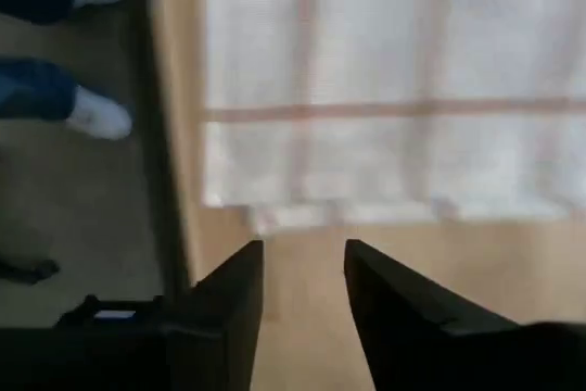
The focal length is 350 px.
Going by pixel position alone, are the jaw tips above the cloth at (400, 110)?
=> no
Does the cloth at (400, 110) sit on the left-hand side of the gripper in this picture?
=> no
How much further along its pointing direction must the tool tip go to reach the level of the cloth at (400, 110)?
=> 0.074 m
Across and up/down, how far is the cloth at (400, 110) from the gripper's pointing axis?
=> 0.049 m right; 0.036 m up
